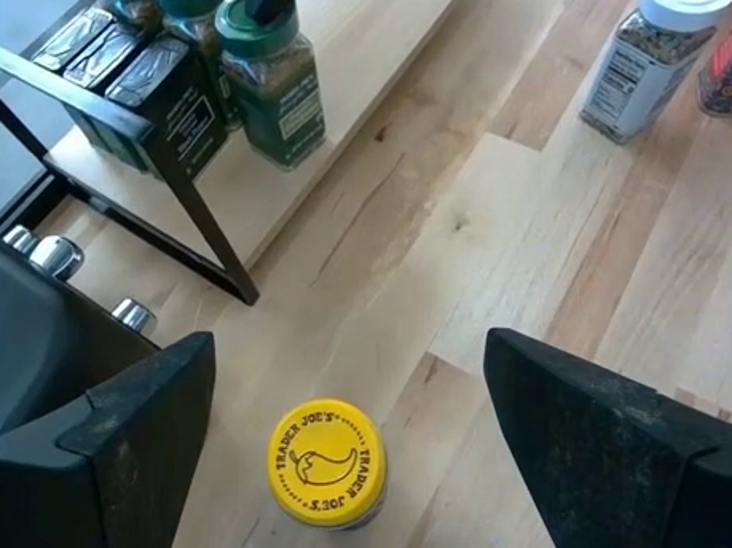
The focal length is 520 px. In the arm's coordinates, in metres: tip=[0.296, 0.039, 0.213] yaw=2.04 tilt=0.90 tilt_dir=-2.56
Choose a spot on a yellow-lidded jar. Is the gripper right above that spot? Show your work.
Yellow-lidded jar: at (327, 450)
Where the gripper would land: (363, 457)
Error right in the image ≈ -0.015 m
Error up in the image ≈ 0.004 m
Image right, in the arm's axes = (cos(yaw), sin(yaw)) = (cos(2.04), sin(2.04)) = (-0.452, 0.892)
Image up, in the arm's axes = (-sin(yaw), cos(yaw)) = (-0.892, -0.452)
Move = error right × image right + error up × image up = -0.015 × (-0.452, 0.892) + 0.004 × (-0.892, -0.452) = (0.003, -0.015) m
Goal = tip + move = (0.296, 0.039) + (0.003, -0.015) = (0.299, 0.024) m
Distance to move = √(0.003² + (-0.015)²) = 0.015 m
Lined up (within 0.02 m)? 0.015 < 0.02, so yes
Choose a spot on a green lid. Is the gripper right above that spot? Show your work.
Green lid: at (252, 40)
Where the gripper would land: (363, 457)
Error right in the image ≈ -0.042 m
Error up in the image ≈ 0.200 m
Image right, in the arm's axes = (cos(yaw), sin(yaw)) = (cos(2.04), sin(2.04)) = (-0.452, 0.892)
Image up, in the arm's axes = (-sin(yaw), cos(yaw)) = (-0.892, -0.452)
Move = error right × image right + error up × image up = -0.042 × (-0.452, 0.892) + 0.200 × (-0.892, -0.452) = (-0.159, -0.128) m
Goal = tip + move = (0.296, 0.039) + (-0.159, -0.128) = (0.137, -0.089) m
Distance to move = √((-0.159)² + (-0.128)²) = 0.204 m
Lined up (within 0.02 m)? 0.204 ≥ 0.02, so no
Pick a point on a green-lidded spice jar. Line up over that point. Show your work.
Green-lidded spice jar: at (131, 3)
Where the gripper would land: (363, 457)
Error right in the image ≈ -0.126 m
Error up in the image ≈ 0.268 m
Image right, in the arm's axes = (cos(yaw), sin(yaw)) = (cos(2.04), sin(2.04)) = (-0.452, 0.892)
Image up, in the arm's axes = (-sin(yaw), cos(yaw)) = (-0.892, -0.452)
Move = error right × image right + error up × image up = -0.126 × (-0.452, 0.892) + 0.268 × (-0.892, -0.452) = (-0.182, -0.234) m
Goal = tip + move = (0.296, 0.039) + (-0.182, -0.234) = (0.114, -0.195) m
Distance to move = √((-0.182)² + (-0.234)²) = 0.296 m
Lined up already (within 0.02 m)? 0.296 ≥ 0.02, so no
